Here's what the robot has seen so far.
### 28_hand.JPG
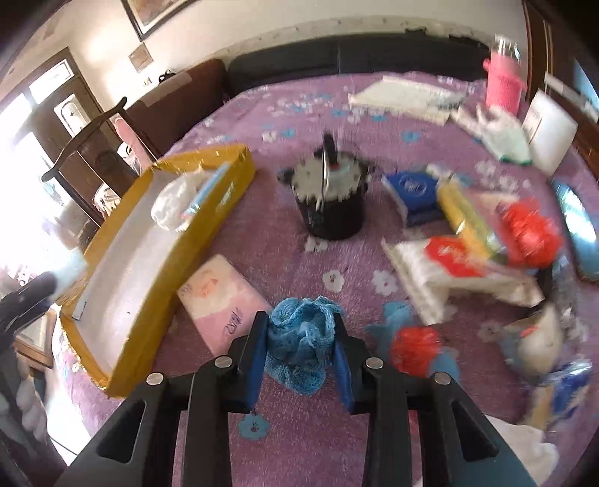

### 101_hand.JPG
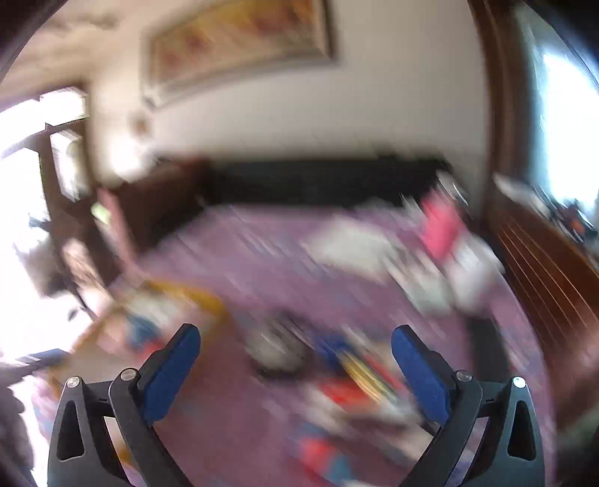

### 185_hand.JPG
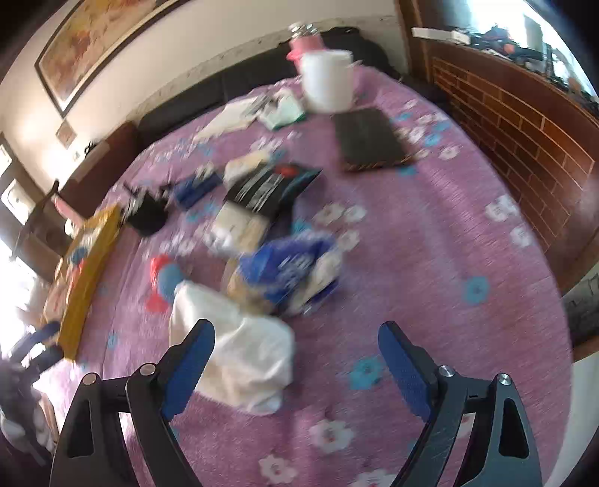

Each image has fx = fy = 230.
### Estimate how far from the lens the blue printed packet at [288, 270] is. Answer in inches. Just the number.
6.0

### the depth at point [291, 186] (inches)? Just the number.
8.1

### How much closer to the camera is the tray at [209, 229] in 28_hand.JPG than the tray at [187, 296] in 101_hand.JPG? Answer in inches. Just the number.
6.1

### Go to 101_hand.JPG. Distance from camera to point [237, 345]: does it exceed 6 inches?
yes

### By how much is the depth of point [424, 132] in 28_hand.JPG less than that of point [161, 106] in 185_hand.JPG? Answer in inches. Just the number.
39.5

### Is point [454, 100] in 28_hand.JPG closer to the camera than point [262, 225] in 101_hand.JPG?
yes

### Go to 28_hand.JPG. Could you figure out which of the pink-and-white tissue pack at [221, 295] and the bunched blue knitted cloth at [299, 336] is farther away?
pink-and-white tissue pack

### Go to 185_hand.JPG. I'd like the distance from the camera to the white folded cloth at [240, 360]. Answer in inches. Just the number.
5.0

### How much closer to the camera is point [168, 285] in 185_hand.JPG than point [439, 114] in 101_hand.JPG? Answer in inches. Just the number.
39.1

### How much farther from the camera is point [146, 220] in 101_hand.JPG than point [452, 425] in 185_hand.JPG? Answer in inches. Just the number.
48.6

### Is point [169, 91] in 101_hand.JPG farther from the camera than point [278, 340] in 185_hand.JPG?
yes

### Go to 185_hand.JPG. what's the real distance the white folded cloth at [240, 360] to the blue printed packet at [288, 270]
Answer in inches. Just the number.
2.6

